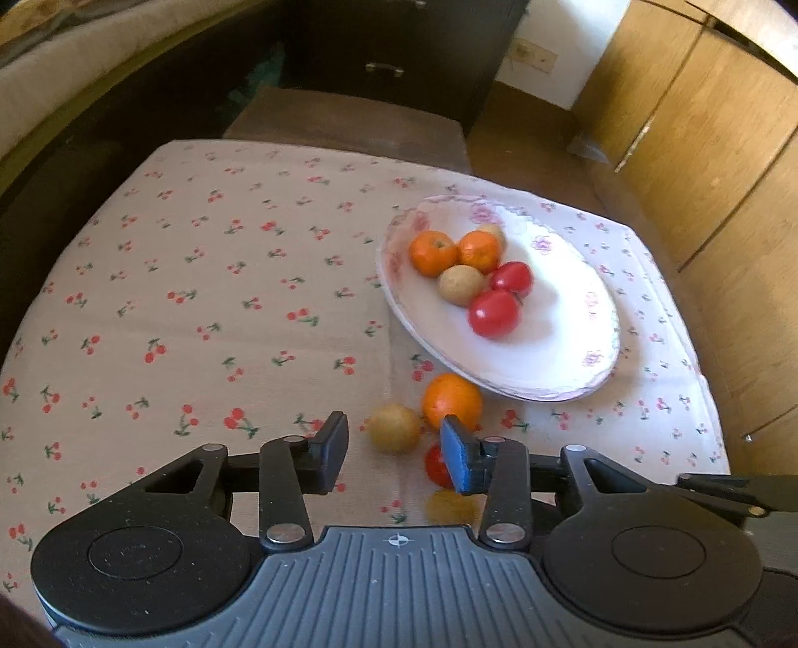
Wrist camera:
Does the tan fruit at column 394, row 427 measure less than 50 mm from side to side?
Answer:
yes
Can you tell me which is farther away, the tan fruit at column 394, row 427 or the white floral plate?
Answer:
white floral plate
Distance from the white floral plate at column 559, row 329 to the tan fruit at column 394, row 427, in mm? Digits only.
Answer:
158
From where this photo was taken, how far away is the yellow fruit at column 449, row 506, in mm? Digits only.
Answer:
173
